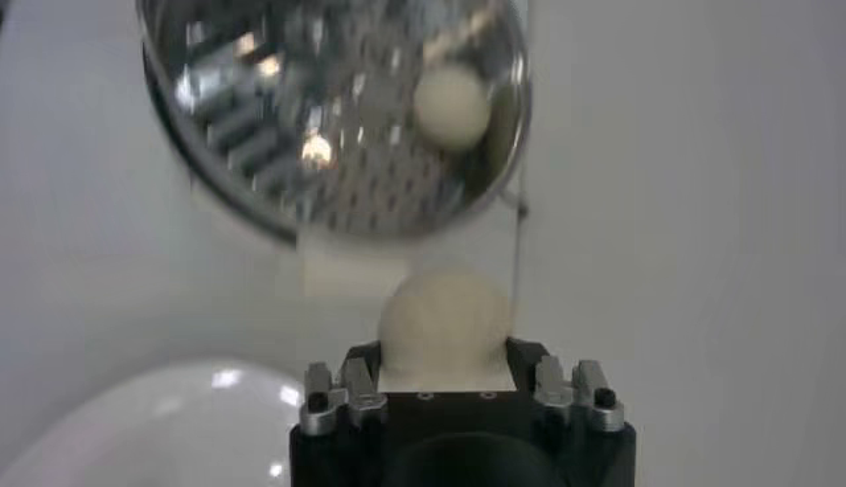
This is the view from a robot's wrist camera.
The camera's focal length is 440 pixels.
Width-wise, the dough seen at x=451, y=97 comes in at 6.5 cm.
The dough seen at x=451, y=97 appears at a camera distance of 37.1 cm.
